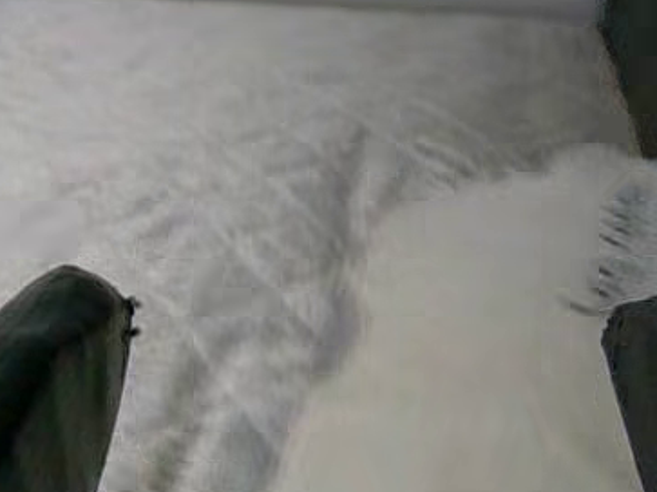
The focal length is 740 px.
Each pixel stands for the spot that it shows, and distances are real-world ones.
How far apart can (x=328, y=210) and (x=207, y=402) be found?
281mm

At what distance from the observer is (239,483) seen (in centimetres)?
49.9

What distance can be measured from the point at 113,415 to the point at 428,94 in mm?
935

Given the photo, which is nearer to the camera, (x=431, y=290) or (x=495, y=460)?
(x=495, y=460)

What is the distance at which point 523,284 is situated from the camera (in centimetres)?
40.6

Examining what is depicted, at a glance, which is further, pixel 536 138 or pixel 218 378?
pixel 536 138

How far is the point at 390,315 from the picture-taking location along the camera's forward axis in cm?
42.9

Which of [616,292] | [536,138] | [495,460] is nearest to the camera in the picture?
[495,460]

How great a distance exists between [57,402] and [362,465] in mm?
281

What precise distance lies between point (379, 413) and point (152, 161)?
22.35 inches

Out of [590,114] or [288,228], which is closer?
[288,228]

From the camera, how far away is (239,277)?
679 millimetres

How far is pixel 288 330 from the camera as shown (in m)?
0.624

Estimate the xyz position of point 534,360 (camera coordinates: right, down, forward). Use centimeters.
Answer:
(9.8, 5.5, 35.3)

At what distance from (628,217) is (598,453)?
0.645ft

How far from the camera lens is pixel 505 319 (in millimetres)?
382

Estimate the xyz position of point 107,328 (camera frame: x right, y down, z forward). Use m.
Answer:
(-0.027, 0.010, 0.090)

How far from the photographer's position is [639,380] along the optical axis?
97 mm

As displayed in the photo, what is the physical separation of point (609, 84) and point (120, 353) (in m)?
1.020

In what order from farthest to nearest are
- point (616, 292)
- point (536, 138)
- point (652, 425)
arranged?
point (536, 138)
point (616, 292)
point (652, 425)

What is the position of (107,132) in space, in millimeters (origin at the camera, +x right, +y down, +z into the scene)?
(-270, -137, 908)

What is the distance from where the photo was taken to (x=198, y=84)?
40.53 inches

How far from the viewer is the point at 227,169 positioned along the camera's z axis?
83.9 centimetres
